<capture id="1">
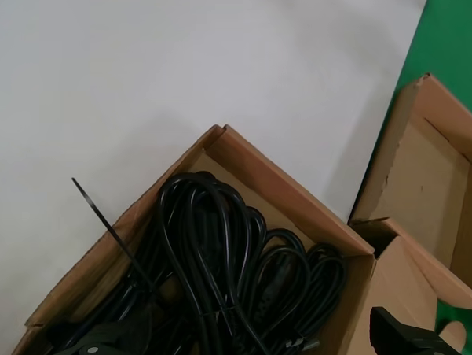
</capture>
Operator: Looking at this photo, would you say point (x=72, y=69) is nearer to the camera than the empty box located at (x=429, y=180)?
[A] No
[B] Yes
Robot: [B]
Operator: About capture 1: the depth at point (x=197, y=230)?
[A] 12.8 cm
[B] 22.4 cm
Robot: [B]
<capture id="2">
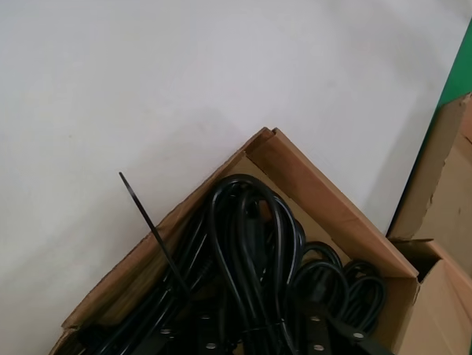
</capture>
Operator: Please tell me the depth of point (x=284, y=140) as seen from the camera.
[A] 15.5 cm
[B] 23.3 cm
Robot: [B]
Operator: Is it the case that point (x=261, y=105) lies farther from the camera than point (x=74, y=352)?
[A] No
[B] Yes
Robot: [B]
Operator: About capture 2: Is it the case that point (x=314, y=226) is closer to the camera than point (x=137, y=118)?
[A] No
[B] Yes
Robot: [A]
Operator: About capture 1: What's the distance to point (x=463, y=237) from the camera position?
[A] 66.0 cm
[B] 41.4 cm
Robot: [B]
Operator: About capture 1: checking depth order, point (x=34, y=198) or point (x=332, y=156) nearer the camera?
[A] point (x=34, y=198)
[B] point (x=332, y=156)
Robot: [A]
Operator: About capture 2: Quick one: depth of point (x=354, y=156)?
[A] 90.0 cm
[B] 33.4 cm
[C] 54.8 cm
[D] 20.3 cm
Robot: [B]
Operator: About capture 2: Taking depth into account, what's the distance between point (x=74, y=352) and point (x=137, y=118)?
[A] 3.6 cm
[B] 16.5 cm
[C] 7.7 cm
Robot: [B]
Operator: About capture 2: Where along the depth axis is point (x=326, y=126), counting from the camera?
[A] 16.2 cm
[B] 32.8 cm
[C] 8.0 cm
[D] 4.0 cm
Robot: [B]
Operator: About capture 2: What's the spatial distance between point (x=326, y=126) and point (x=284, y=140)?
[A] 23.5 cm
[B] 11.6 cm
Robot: [B]
